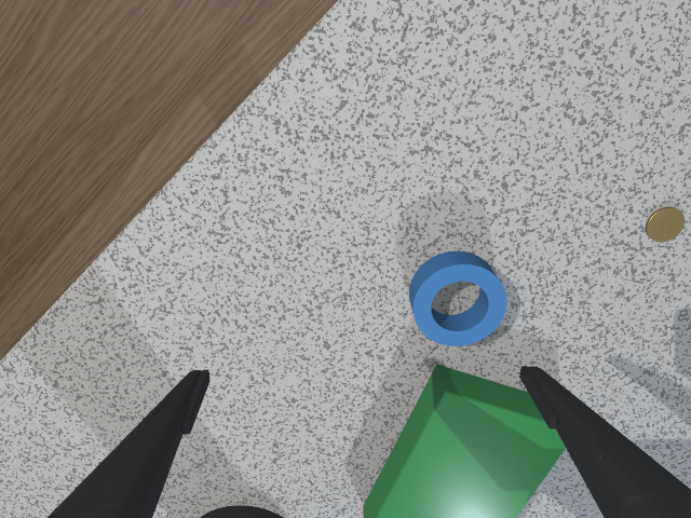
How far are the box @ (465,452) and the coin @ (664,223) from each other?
Approximately 17.7 centimeters.
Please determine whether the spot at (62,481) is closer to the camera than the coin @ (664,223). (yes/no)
No.
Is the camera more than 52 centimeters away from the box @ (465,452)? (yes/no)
No.
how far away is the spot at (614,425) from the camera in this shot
Approximately 32.4 centimeters.
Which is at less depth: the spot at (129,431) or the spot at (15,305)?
The spot at (129,431).
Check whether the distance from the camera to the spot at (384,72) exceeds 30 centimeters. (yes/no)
No.
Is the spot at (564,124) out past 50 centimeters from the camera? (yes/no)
No.
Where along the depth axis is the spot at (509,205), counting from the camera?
Approximately 26.3 centimeters.
